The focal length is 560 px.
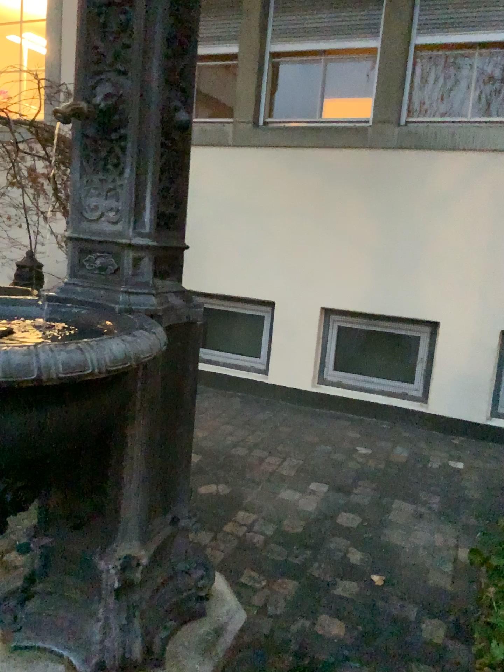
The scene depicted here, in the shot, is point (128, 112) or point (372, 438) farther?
point (372, 438)

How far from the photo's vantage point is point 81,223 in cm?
140

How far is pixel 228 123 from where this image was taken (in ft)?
12.7

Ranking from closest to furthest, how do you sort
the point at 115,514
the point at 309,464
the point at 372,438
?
the point at 115,514 → the point at 309,464 → the point at 372,438

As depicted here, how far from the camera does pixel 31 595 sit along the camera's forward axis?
59.4 inches

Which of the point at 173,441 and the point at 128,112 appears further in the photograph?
the point at 173,441

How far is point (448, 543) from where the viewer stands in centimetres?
226

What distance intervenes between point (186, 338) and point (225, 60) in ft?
10.1

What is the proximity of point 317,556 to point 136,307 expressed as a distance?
1320mm

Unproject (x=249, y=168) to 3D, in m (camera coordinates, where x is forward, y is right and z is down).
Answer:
(3.81, -0.01, -1.10)

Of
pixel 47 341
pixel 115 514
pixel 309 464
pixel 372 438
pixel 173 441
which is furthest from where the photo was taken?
pixel 372 438

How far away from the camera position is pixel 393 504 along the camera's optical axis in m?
2.55

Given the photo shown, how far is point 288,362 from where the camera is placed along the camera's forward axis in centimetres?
387

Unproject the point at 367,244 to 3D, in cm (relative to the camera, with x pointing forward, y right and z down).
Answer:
(357, 75, -54)

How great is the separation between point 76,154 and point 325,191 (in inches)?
97.2

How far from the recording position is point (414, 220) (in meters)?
3.44

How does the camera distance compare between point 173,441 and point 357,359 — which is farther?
point 357,359

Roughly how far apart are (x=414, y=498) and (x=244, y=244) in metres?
2.05

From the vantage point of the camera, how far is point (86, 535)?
1460 millimetres

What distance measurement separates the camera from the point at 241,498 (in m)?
2.51

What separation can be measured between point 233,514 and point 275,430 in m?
1.00

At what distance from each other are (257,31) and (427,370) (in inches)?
98.4

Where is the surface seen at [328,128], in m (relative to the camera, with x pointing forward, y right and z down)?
(3.59, 0.50, -1.29)
